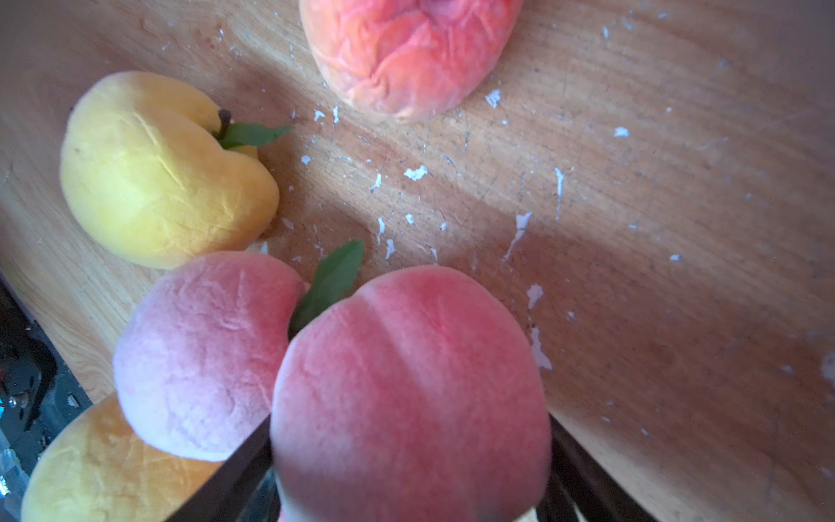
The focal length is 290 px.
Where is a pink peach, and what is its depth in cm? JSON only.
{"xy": [410, 432], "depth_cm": 6.3}
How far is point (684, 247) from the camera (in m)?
0.10
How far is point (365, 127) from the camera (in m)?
0.15
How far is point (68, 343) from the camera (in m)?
0.24
